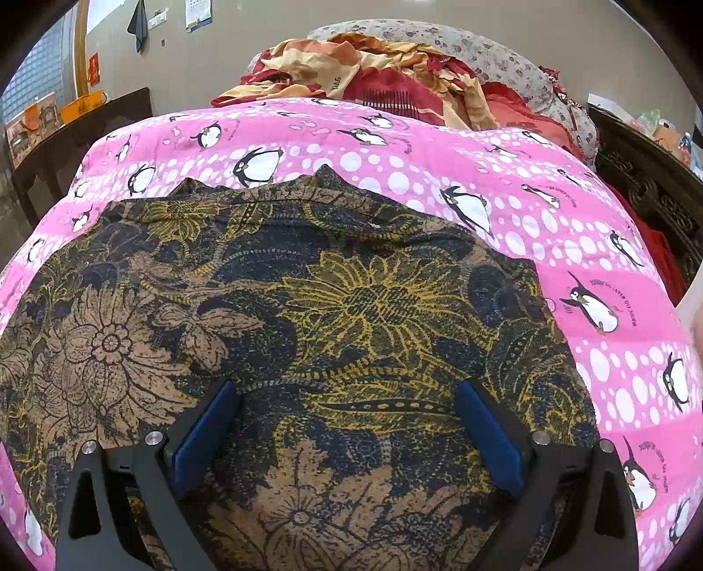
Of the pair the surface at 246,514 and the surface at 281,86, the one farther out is the surface at 281,86.
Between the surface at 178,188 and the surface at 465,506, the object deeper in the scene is the surface at 178,188.
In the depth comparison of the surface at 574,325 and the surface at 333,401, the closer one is the surface at 333,401.
